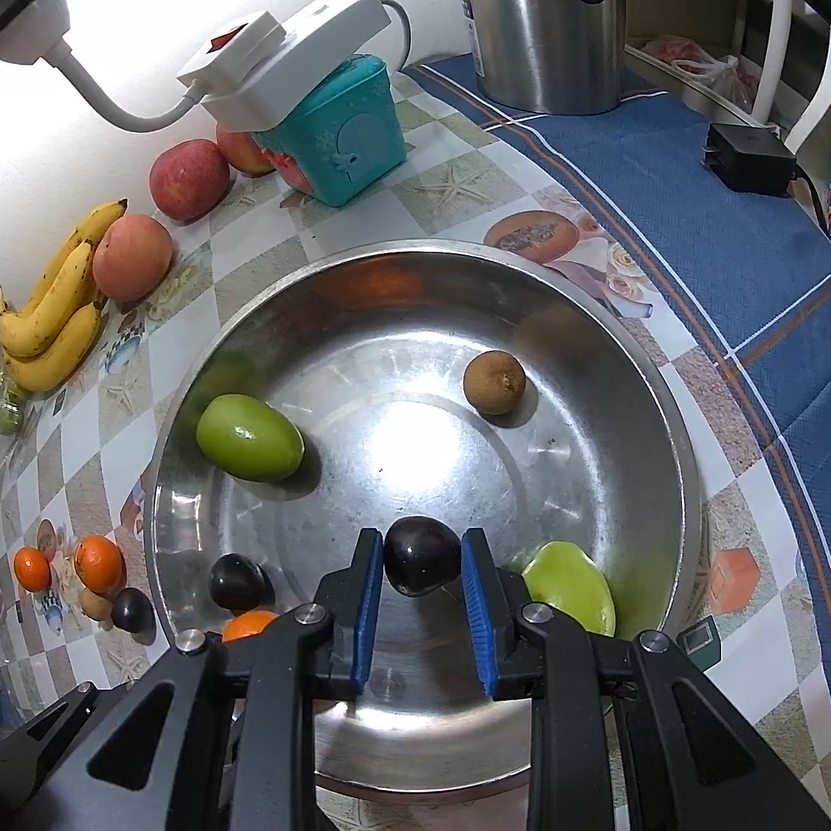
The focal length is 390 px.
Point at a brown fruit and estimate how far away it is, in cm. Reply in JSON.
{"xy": [492, 379], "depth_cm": 14.6}
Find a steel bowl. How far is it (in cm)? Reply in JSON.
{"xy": [361, 344], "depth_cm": 18.4}
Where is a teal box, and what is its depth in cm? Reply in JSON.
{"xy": [340, 139], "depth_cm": 17.4}
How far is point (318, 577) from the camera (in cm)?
16.5
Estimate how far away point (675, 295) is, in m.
0.16
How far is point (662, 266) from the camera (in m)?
0.16
